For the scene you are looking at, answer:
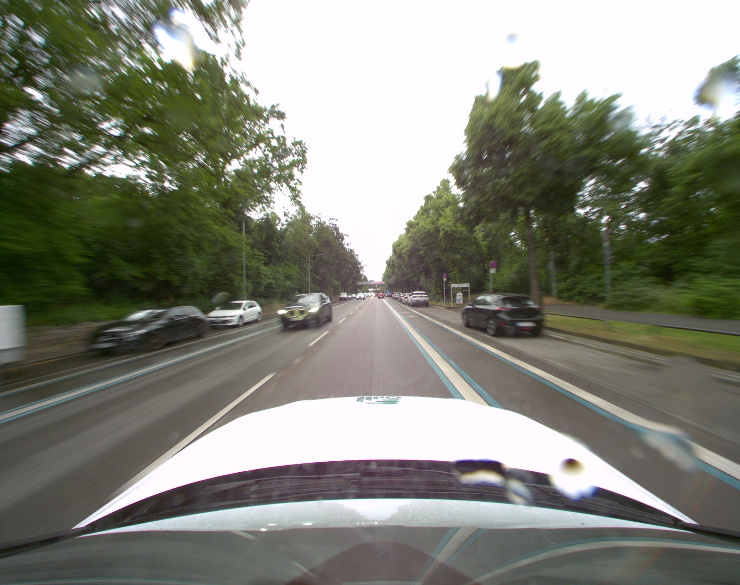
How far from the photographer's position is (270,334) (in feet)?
38.2

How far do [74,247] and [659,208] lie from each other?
1184 inches

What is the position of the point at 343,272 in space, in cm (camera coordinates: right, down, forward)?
(-702, -403, 6028)

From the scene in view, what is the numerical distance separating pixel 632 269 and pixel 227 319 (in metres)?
24.1

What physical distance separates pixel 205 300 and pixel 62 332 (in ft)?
32.5

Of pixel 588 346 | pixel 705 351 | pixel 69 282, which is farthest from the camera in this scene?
pixel 69 282

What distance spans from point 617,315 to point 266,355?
13901 mm

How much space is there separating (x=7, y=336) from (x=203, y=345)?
4322mm

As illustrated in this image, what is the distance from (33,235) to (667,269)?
3101cm

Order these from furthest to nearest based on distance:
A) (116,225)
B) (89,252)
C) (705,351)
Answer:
(116,225) > (89,252) > (705,351)

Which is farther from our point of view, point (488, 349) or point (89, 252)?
point (89, 252)

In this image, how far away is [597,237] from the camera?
69.9ft

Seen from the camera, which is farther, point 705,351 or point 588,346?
point 588,346

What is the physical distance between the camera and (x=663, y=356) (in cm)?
572

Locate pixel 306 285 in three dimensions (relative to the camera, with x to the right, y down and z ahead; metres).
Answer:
(-11.22, -0.89, 45.19)

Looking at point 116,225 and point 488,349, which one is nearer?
point 488,349

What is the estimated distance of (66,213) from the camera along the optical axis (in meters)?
9.64

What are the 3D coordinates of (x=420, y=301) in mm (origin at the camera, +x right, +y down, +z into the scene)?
(4648, 1080, 28581)

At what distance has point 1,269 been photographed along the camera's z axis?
9.09m

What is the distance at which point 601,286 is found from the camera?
1870 cm

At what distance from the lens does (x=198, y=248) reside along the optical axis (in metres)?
18.2

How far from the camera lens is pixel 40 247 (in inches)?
341

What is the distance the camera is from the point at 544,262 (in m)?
23.5
